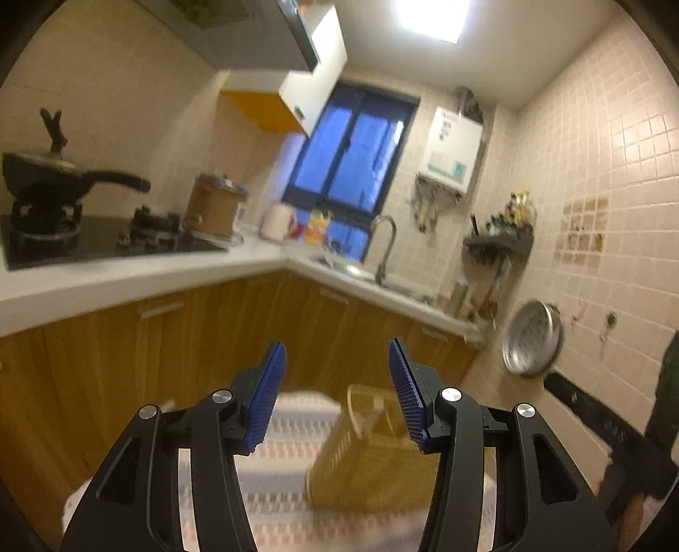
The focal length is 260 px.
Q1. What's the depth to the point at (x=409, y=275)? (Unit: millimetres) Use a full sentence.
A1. From the viewpoint of this photo, the point at (x=409, y=275) is 1679 millimetres away.

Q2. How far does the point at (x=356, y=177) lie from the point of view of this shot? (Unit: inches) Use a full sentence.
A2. The point at (x=356, y=177) has a depth from the camera of 68.1 inches.

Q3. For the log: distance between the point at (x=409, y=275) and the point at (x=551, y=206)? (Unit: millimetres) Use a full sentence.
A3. distance from the point at (x=409, y=275) to the point at (x=551, y=206) is roughly 1014 millimetres

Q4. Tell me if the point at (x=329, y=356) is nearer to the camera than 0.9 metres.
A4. no

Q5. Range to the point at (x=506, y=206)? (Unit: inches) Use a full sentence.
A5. Measured from the camera, the point at (x=506, y=206) is 44.9 inches away.

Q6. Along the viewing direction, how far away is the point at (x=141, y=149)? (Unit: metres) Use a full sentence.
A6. Relative to the camera, the point at (x=141, y=149) sits at a depth of 0.703 metres.

